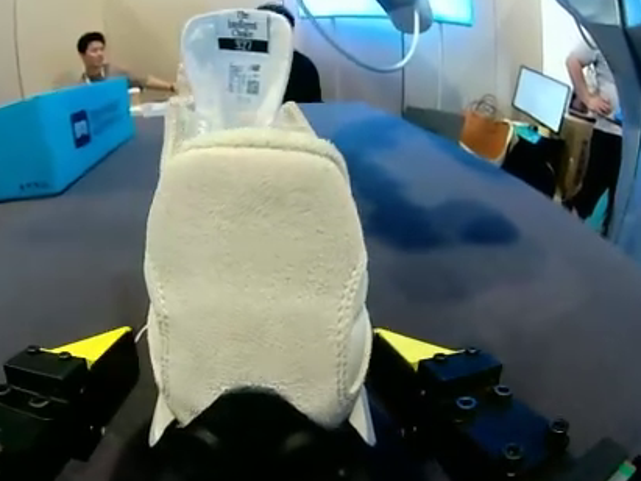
Question: If you measured straight from the spot at pixel <435, 55> to the spot at pixel <138, 8> with a ruler, what would you get?
Answer: about 2195 millimeters

Question: If you measured straight from the spot at pixel <517, 297> to the spot at pixel <211, 5> with a ruler, what would you get?
Answer: about 2464 millimeters

Question: If you measured straight from the spot at pixel <16, 144> to the spot at pixel <8, 216> with a ruler, what would you get?
Answer: about 100 millimeters

Question: between the spot at pixel <16, 144> and the spot at pixel <138, 8> which is further from camera
Answer: the spot at pixel <138, 8>

Question: How far off is the spot at pixel <435, 55> from whoever took this picture?
Answer: about 1825 millimeters

Question: Between the spot at pixel <211, 5> and the spot at pixel <429, 186>, which is at greater depth?
Answer: the spot at pixel <211, 5>

